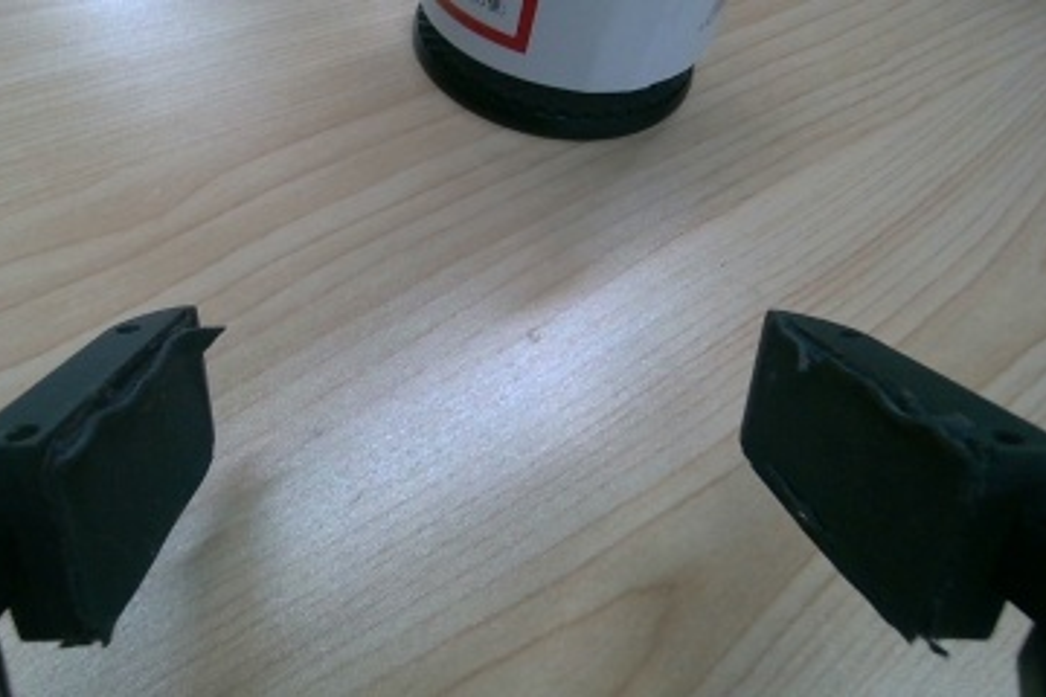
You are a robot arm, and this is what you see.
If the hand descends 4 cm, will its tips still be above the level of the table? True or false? False.
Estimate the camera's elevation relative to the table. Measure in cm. Around 11.5 cm.
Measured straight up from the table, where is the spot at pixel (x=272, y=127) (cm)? Around 0.0 cm.
